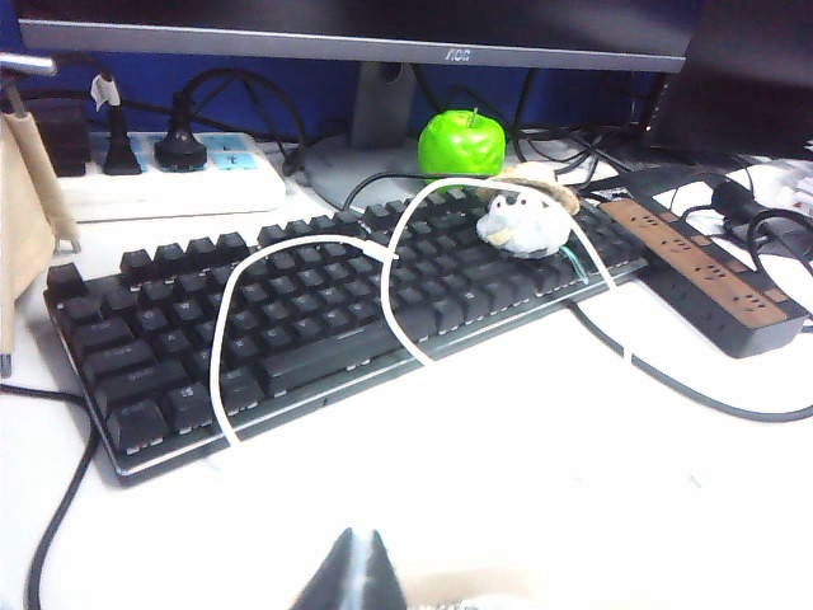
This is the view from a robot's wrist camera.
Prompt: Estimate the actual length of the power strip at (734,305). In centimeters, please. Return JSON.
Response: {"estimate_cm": 19.8}

